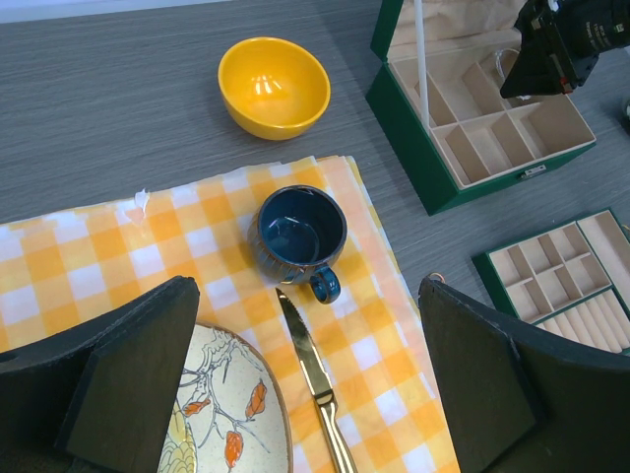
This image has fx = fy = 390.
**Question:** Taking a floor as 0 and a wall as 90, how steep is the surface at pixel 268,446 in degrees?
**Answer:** 17

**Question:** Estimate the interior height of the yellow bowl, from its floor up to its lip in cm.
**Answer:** 4.7

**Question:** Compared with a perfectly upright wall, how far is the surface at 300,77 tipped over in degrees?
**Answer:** 29

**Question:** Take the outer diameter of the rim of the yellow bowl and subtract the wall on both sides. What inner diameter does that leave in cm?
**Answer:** 10.2

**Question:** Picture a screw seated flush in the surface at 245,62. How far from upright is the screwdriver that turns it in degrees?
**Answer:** 62

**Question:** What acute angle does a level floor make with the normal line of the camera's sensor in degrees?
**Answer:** 65

